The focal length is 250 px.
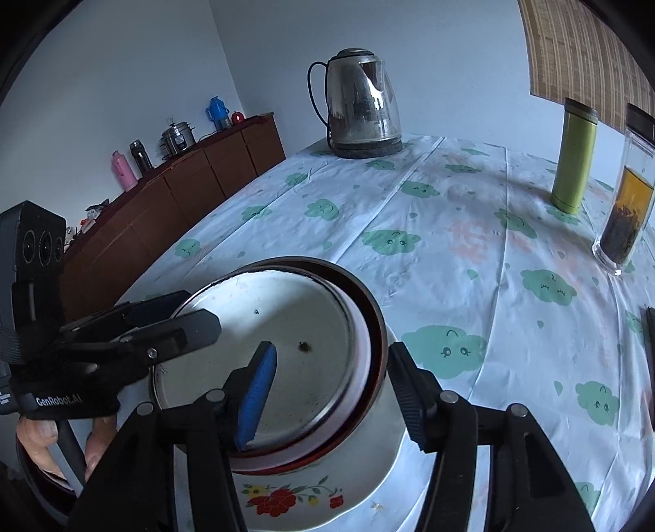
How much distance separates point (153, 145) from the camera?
1.53 metres

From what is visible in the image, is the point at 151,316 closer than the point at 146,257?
Yes

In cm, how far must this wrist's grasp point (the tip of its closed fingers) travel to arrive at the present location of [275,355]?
3.1

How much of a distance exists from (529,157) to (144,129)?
8.124ft

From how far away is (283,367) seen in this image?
0.15m

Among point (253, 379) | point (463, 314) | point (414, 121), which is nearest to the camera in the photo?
point (253, 379)

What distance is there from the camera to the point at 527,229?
24.6 cm

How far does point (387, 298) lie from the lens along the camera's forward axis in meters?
0.23

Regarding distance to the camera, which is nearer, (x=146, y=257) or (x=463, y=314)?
(x=463, y=314)

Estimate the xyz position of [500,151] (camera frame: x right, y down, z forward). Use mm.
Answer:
(400, -306, 430)

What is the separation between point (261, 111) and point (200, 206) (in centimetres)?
116.6

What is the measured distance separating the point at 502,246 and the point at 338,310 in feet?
0.76

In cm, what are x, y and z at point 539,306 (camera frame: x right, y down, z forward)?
(20.0, 2.3, 17.8)

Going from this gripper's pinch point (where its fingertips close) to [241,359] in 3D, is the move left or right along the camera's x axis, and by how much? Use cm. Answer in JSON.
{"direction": "left", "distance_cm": 5.9}

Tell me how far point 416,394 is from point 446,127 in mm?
1795

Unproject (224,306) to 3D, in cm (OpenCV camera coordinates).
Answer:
(-6.8, 1.6, 15.0)

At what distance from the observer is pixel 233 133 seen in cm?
174.8

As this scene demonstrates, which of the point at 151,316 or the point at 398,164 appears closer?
the point at 151,316

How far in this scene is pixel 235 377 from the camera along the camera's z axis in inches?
3.43

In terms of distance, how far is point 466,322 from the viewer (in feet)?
0.62

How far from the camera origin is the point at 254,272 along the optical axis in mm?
148

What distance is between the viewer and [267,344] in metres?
0.11

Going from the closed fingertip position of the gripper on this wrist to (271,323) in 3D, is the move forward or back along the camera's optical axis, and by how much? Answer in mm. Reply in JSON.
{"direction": "forward", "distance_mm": 28}

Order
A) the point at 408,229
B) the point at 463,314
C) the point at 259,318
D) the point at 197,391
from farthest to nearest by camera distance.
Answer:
the point at 408,229, the point at 463,314, the point at 259,318, the point at 197,391

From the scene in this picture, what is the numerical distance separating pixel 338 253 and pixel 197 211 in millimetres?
1910

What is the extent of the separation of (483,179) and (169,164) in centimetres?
196.6

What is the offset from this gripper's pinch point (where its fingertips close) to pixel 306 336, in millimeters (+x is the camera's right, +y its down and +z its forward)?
(-15, -4, 19)
